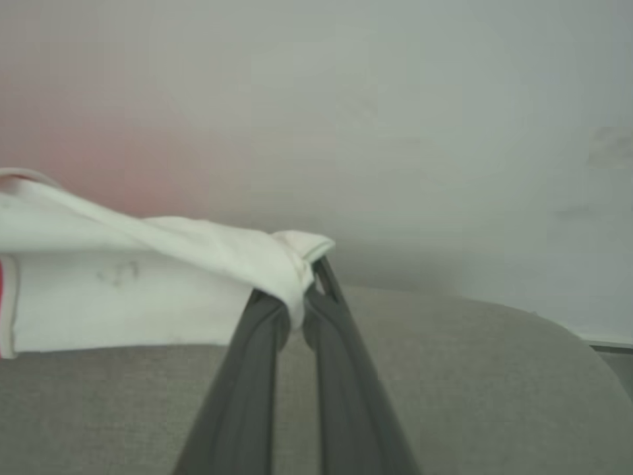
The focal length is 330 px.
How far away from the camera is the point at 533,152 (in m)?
0.312

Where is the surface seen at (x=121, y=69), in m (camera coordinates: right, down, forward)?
(-0.151, -0.131, 0.235)

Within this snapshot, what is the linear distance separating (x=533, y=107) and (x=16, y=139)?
1.529ft

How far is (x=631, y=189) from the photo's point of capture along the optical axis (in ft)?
1.149

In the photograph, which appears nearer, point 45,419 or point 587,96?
point 45,419

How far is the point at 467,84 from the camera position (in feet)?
0.850

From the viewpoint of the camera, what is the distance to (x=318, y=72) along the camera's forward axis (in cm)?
24.7

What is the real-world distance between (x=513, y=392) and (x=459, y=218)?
19.2 cm

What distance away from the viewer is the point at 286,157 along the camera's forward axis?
30.7cm

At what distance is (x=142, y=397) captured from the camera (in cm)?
18.5

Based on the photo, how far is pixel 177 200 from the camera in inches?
13.59

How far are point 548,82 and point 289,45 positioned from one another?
0.206 m

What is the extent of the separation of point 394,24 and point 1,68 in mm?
305

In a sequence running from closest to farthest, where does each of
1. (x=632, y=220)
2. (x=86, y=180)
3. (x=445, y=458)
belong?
(x=445, y=458) → (x=86, y=180) → (x=632, y=220)

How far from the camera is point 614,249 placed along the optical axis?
0.436 meters

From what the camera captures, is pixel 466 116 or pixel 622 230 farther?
pixel 622 230

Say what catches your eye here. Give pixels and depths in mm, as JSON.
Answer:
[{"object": "grey tabletop", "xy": [70, 409], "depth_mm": 172}]

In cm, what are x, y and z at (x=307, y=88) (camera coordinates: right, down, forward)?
(-0.7, -11.9, 25.7)
